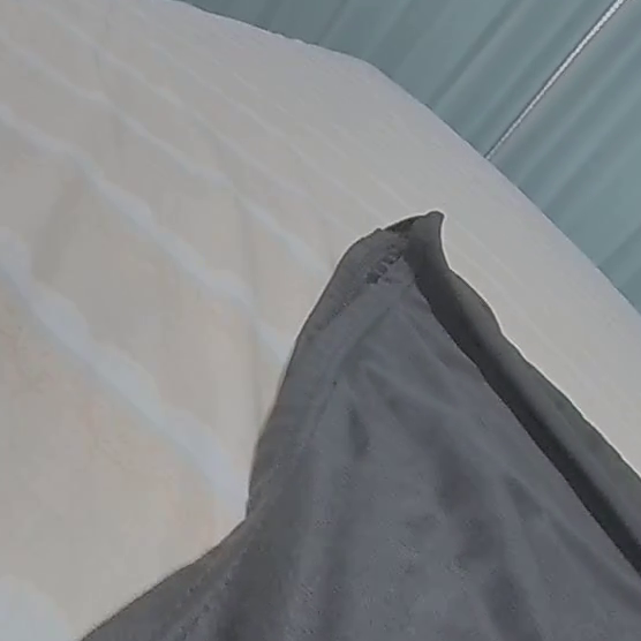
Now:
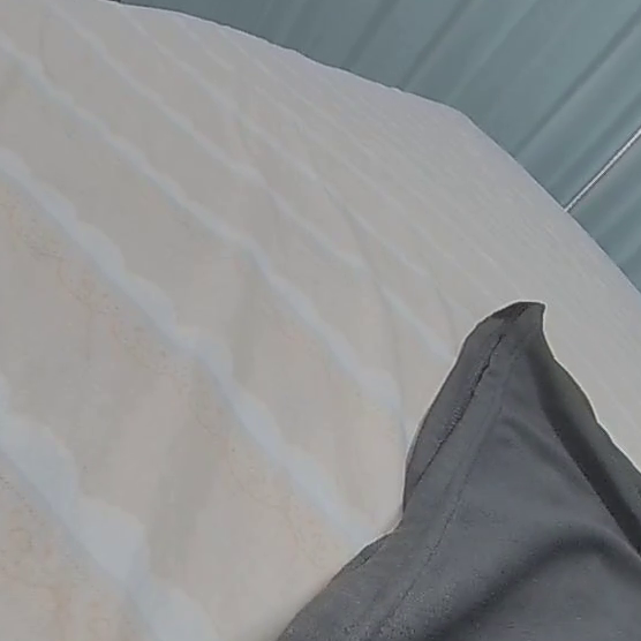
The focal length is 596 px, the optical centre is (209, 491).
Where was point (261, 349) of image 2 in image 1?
[74, 248]
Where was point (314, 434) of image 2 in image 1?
[131, 329]
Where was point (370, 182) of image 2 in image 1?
[245, 110]
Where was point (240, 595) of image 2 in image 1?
[12, 499]
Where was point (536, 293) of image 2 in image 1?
[433, 208]
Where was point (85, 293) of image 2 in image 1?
out of view
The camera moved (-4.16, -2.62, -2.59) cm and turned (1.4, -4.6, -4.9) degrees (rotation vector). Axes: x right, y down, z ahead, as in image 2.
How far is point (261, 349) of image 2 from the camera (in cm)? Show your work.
Same point in image 1: (74, 248)
Lens distortion: too large to triangulate
Estimated depth ≈ 21.6 cm
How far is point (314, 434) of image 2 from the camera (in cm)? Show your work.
Same point in image 1: (131, 329)
Lens distortion: small
Without the rotation = (131, 329) rotated by (-1.4, 4.6, 4.9) degrees = (193, 342)
Shift in x = 193 - 314 = -121 px
Pixels from centre = 193 - 209 = -16 px
Depth = (focal length · move right - pixels from centre · move ahead) / shift = (596 · (-4.16) - (-16) · (-2.59)) / (-121) = (-2479.36 - 41.44) / (-121) = -2520.8 / (-121) = 20.8 cm
